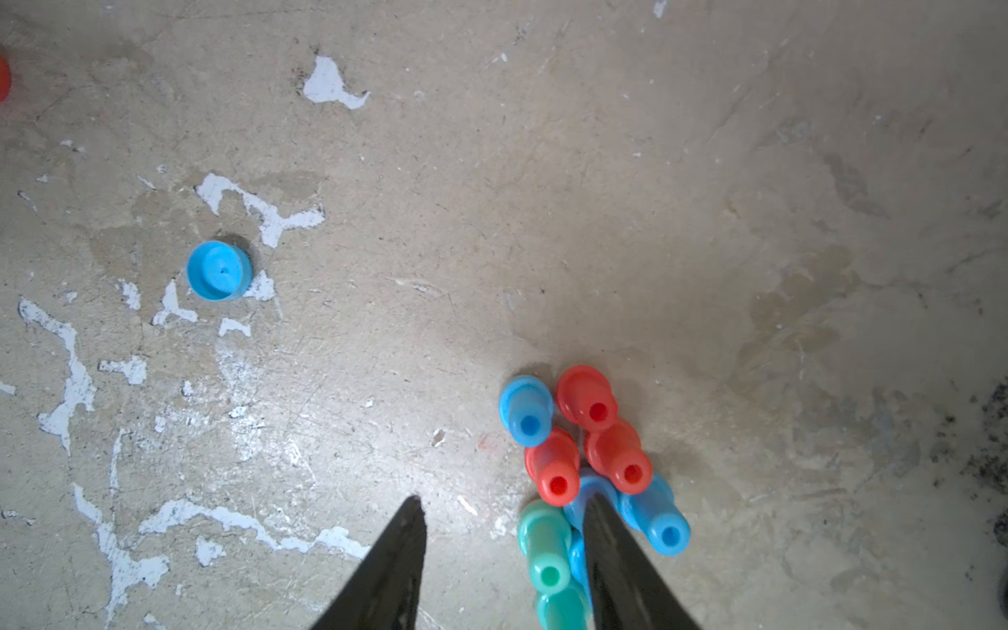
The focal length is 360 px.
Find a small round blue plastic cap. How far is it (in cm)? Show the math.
Location: (218, 268)
Edges: (186, 270), (251, 270)
Size in pixels = 251 − 186 = 65 px
True size ≈ 3.0 cm
Distance = focal length × true size ÷ size in pixels = 360 × 3.0 ÷ 65 = 16.6 cm
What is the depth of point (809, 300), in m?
0.179
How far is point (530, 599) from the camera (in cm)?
18.3
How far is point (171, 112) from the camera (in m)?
0.171
